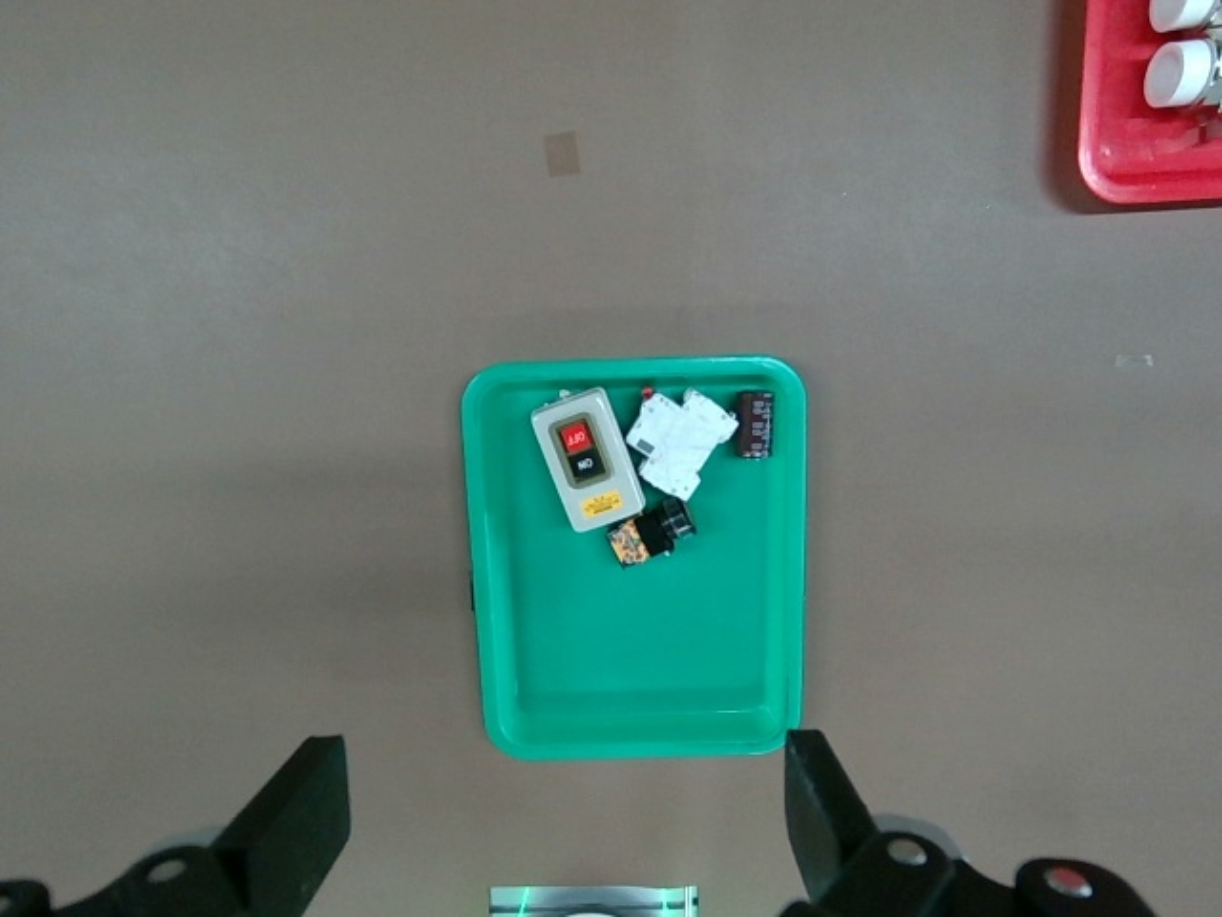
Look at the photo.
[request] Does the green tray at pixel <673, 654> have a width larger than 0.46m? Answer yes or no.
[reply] No
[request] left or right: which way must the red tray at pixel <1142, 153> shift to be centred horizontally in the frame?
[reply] left
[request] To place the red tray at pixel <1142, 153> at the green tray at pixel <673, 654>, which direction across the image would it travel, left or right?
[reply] left
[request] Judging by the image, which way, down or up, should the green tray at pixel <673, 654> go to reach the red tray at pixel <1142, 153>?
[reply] up
